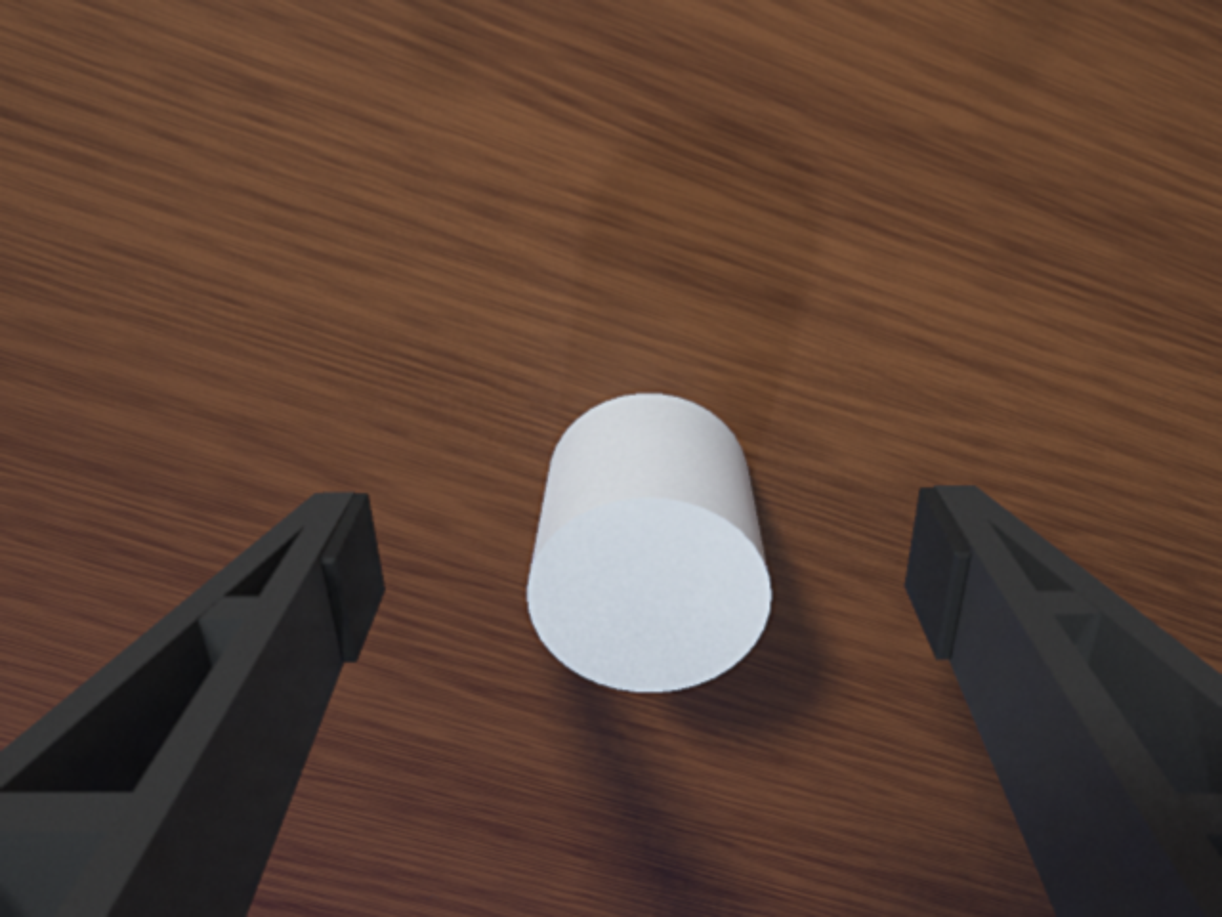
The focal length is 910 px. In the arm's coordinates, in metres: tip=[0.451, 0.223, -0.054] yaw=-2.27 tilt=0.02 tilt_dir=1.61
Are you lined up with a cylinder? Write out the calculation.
Cylinder: pixel (648, 547)
Where the gripper would land: (642, 505)
Gap right in the image ≈ 0.001 m
Gap up in the image ≈ -0.007 m
Image right, in the arm's axes = (cos(yaw), sin(yaw)) = (cos(-2.27), sin(-2.27)) = (-0.644, -0.765)
Image up, in the arm's axes = (-sin(yaw), cos(yaw)) = (0.765, -0.644)
Move = gap right × image right + gap up × image up = 0.001 × (-0.644, -0.765) + (-0.007) × (0.765, -0.644) = (-0.006, 0.004) m
Target = tip + move = (0.451, 0.223) + (-0.006, 0.004) = (0.445, 0.227) m
Length of the move = √((-0.006)² + 0.004²) = 0.007 m
Lined up (within 0.02 m)? 0.007 < 0.02, so yes
